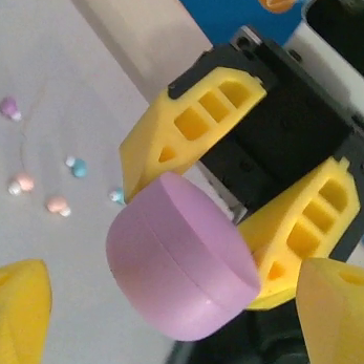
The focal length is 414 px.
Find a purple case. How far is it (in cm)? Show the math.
Location: (177, 269)
Edges: (127, 204), (232, 318)
Size in pixels = sqrt((232 - 127)^2 + (318 - 204)^2) = 155 px
True size ≈ 3.7 cm
Depth = focal length * true size / size in pixels = 414 * 3.7 / 155 = 9.9 cm
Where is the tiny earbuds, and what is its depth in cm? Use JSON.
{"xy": [57, 206], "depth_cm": 42.8}
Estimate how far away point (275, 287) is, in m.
0.125
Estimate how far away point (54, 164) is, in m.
0.466
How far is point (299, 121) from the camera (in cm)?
17.4
